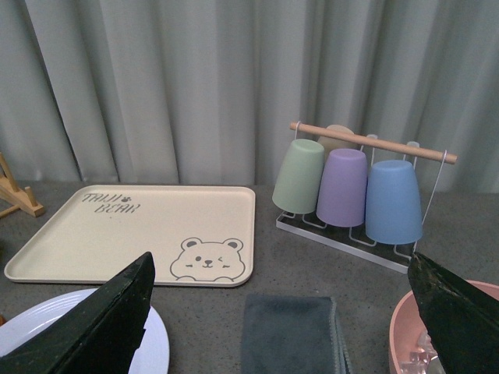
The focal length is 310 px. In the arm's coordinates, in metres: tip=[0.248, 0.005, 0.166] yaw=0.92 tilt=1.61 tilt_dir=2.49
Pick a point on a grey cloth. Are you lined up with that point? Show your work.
Grey cloth: pixel (291, 333)
Spot straight below the gripper: below the image
Gap right in the image ≈ 0.038 m
Gap up in the image ≈ 0.177 m
Image right, in the arm's axes = (cos(yaw), sin(yaw)) = (cos(0.92), sin(0.92)) = (0.606, 0.796)
Image up, in the arm's axes = (-sin(yaw), cos(yaw)) = (-0.796, 0.606)
Move = gap right × image right + gap up × image up = 0.038 × (0.606, 0.796) + 0.177 × (-0.796, 0.606) = (-0.118, 0.138) m
Goal = tip + move = (0.248, 0.005) + (-0.118, 0.138) = (0.130, 0.143) m
Distance to move = √((-0.118)² + 0.138²) = 0.182 m
Lined up (within 0.02 m)? 0.182 ≥ 0.02, so no
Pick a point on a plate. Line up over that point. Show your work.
Plate: pixel (151, 358)
Spot straight below the gripper: below the image
Gap right in the image ≈ -0.123 m
Gap up in the image ≈ 0.137 m
Image right, in the arm's axes = (cos(yaw), sin(yaw)) = (cos(0.92), sin(0.92)) = (0.606, 0.796)
Image up, in the arm's axes = (-sin(yaw), cos(yaw)) = (-0.796, 0.606)
Move = gap right × image right + gap up × image up = -0.123 × (0.606, 0.796) + 0.137 × (-0.796, 0.606) = (-0.184, -0.015) m
Goal = tip + move = (0.248, 0.005) + (-0.184, -0.015) = (0.064, -0.010) m
Distance to move = √((-0.184)² + (-0.015)²) = 0.185 m
Lined up before the move (within 0.02 m)? 0.185 ≥ 0.02, so no
